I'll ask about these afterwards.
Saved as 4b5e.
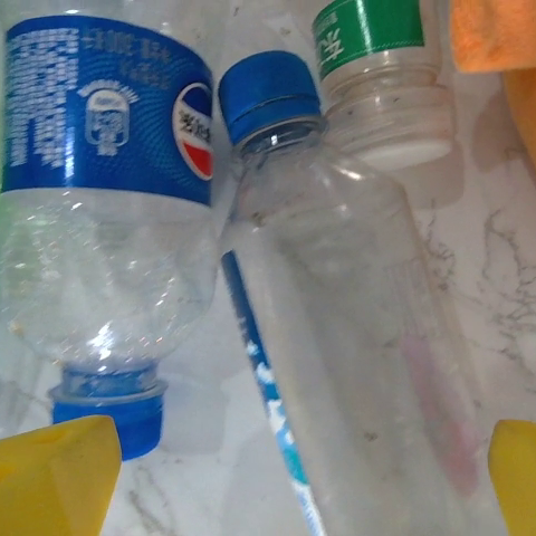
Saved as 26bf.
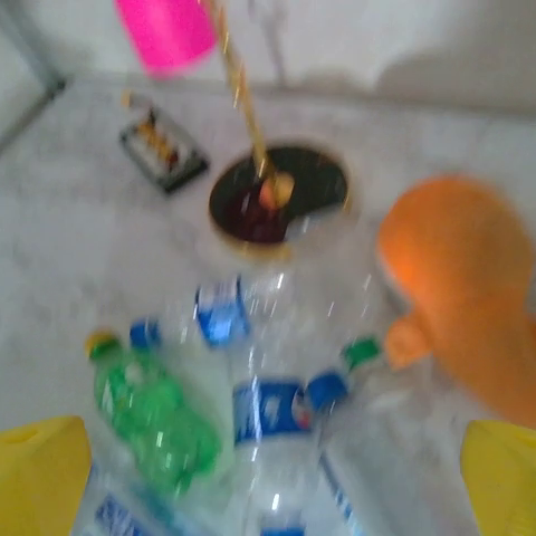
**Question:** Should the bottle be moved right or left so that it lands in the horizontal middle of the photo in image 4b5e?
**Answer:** right

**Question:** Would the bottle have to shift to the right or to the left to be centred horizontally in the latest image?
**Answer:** right

